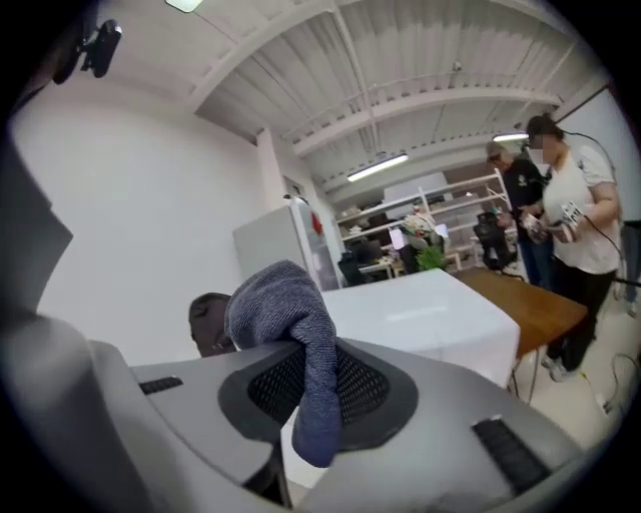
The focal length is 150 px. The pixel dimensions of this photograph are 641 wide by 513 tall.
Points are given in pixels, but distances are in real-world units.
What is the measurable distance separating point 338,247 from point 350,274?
0.926 m

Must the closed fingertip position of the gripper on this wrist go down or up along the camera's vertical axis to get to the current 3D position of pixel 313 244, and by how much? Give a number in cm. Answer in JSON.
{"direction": "up", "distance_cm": 12.6}

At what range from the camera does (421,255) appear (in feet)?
3.334

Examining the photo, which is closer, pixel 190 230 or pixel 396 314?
pixel 396 314

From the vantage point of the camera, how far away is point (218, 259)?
0.942m

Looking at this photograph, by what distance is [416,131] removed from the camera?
2.102 metres

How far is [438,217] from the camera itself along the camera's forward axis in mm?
3334

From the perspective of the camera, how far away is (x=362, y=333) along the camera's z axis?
22.5 cm

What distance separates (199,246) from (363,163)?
3.519 meters

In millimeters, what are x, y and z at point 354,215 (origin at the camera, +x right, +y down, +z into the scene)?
(708, -892, 3198)

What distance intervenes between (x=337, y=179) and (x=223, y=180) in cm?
287.0

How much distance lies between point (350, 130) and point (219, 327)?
257.0 cm

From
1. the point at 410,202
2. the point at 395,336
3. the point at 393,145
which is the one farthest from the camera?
the point at 410,202

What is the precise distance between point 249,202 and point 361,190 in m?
2.951

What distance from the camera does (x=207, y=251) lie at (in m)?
0.880

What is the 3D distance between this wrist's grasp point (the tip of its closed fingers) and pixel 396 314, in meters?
0.209

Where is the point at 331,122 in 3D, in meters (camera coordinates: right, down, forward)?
(0.134, -1.924, 1.745)

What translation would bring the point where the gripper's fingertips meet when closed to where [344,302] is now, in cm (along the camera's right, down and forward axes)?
(6.8, 7.2, 29.5)

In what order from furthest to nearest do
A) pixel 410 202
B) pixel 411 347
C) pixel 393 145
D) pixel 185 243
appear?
pixel 410 202 > pixel 393 145 > pixel 185 243 > pixel 411 347

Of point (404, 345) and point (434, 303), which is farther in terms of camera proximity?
point (434, 303)

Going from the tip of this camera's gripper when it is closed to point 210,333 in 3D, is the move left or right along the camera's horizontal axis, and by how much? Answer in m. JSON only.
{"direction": "left", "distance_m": 0.477}

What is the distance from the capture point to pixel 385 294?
37.0 cm

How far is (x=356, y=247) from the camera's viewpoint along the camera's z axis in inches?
121.25

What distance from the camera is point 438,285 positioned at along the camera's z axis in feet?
0.975

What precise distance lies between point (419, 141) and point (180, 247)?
4.158m

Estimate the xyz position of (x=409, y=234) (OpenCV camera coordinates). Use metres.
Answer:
(0.922, -0.229, 1.453)

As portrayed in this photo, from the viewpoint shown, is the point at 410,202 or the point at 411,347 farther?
the point at 410,202
